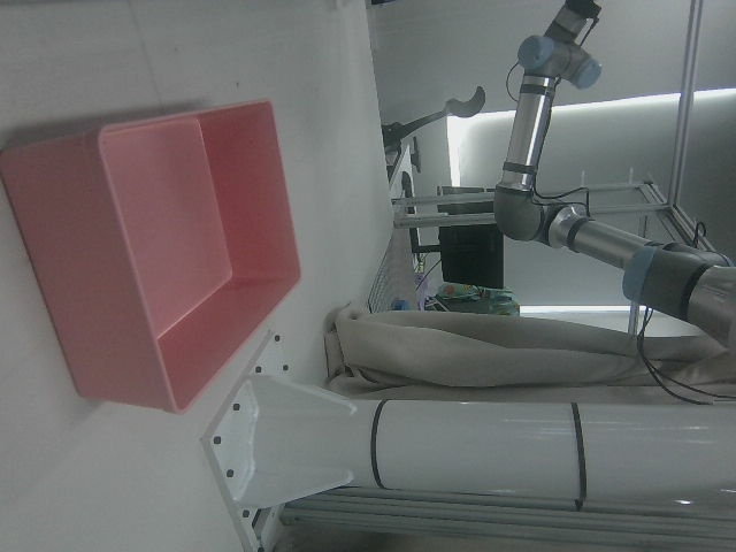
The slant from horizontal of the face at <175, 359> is 89°.
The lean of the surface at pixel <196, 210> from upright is 90°.
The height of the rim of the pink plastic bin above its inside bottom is 10cm.
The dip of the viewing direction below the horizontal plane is 14°.
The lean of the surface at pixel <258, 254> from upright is 0°.
